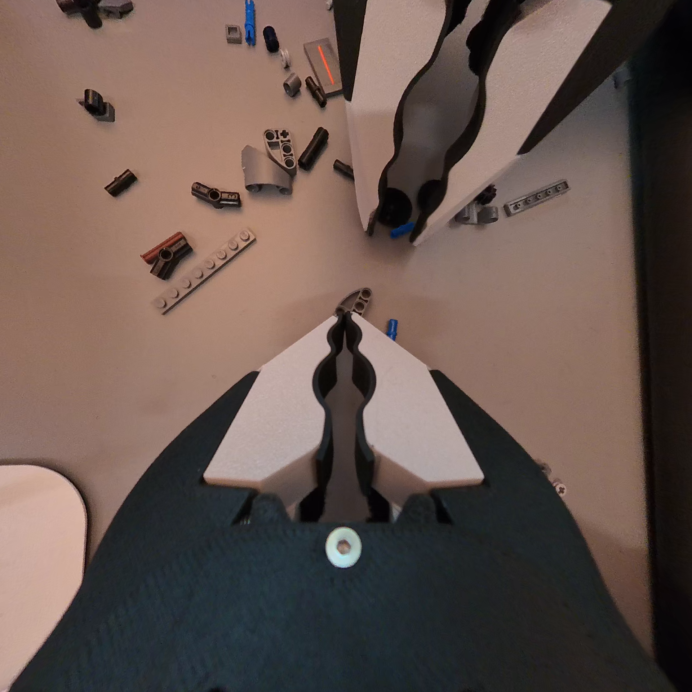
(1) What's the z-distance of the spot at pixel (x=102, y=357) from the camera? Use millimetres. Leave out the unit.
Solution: 149
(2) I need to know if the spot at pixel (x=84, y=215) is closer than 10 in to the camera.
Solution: Yep.
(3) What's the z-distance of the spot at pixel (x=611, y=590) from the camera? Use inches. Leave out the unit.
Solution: 7.1
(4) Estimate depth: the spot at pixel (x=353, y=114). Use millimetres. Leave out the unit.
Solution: 115
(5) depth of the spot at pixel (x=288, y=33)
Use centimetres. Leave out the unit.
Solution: 17.2
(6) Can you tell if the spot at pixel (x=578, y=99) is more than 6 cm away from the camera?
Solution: Yep.
